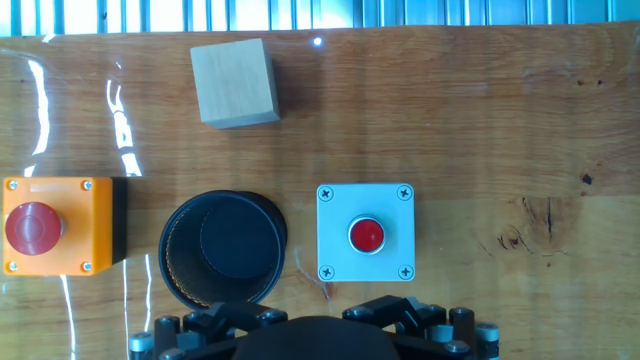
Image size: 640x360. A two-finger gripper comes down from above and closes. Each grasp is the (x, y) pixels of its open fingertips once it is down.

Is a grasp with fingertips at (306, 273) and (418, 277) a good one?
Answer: Yes

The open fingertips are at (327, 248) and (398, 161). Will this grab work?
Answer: No

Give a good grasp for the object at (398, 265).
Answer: [[306, 230], [419, 229]]

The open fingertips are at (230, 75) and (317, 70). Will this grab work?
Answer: No

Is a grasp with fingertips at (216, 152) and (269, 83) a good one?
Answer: No

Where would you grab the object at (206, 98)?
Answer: [[192, 94], [284, 81]]

